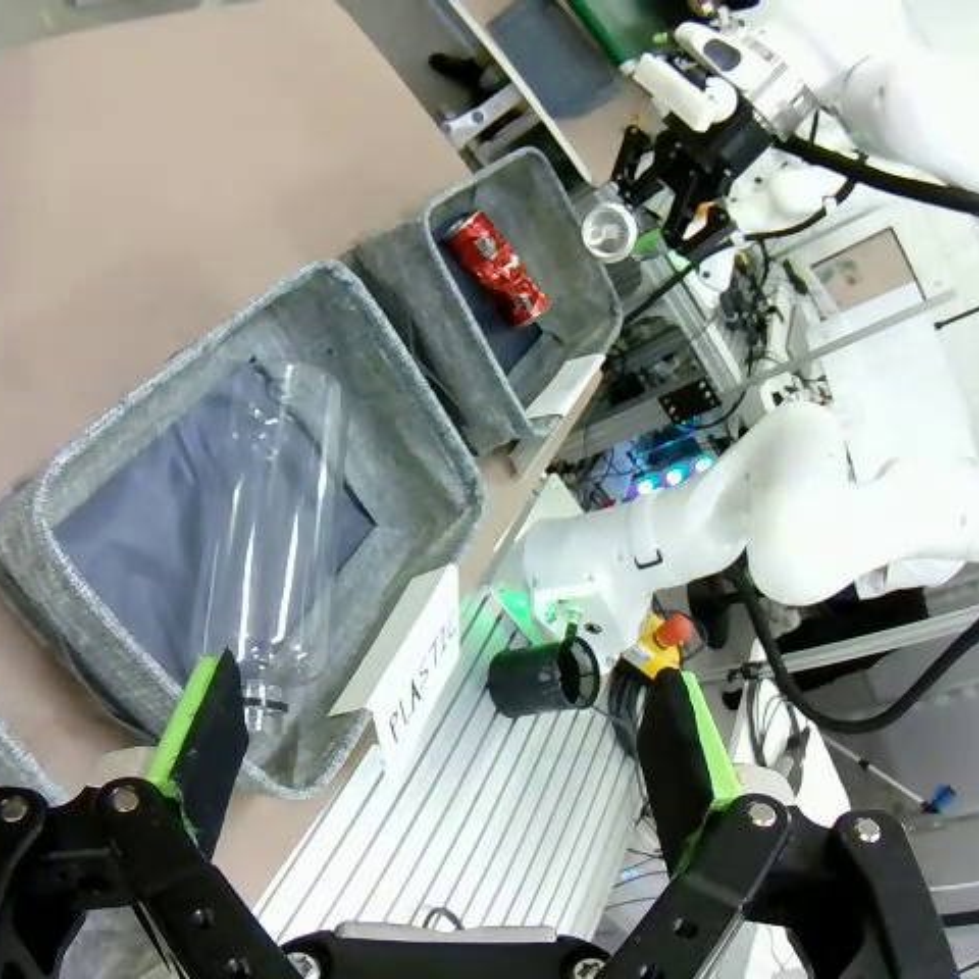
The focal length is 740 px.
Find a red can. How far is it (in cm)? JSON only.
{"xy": [474, 239], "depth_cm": 72.2}
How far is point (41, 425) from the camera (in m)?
0.42
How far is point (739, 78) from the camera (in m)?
0.47
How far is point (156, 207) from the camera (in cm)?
52.3
